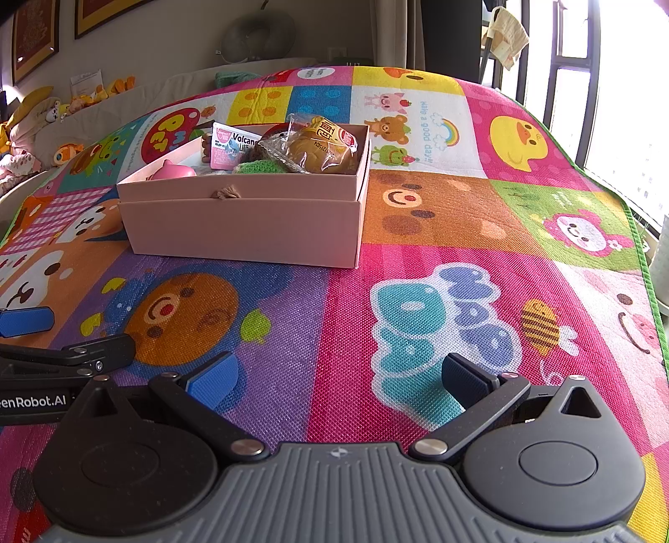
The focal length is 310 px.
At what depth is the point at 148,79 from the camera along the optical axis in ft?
3.603

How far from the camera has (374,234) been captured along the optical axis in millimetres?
263

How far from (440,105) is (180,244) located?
44.9 centimetres

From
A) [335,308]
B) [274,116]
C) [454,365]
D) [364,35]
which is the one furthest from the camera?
[364,35]

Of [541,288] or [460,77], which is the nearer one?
[541,288]

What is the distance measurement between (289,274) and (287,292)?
0.020 meters

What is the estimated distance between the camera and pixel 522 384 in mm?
75

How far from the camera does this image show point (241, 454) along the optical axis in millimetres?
53

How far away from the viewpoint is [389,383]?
14.9 cm

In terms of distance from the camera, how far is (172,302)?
0.193 meters

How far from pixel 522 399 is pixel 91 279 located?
30.6 cm

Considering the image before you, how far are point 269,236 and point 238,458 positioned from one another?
174mm

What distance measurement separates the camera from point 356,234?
7.96 inches

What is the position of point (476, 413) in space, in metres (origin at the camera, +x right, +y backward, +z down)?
(0.033, -0.065, 0.032)

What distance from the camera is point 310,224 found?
0.200m

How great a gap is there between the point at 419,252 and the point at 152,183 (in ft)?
0.704

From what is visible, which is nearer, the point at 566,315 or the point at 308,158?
the point at 566,315

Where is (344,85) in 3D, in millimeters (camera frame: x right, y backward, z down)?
(11, -460, -339)

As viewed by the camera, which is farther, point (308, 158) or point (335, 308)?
point (308, 158)

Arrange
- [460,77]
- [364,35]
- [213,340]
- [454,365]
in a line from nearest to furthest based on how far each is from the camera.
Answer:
[454,365] < [213,340] < [460,77] < [364,35]

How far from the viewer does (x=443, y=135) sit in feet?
1.396

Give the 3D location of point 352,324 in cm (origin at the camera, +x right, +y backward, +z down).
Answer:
(0.8, -18.1, 2.5)

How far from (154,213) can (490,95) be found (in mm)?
580
